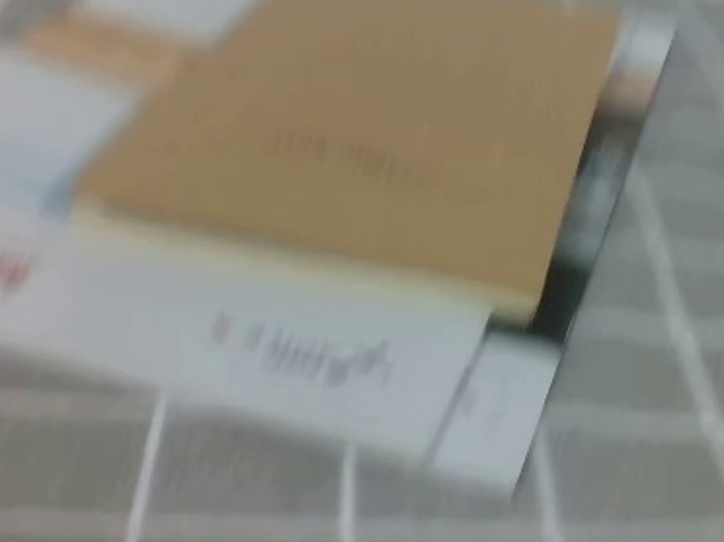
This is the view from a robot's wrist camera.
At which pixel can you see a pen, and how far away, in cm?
pen not found
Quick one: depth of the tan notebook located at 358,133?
approximately 39 centimeters
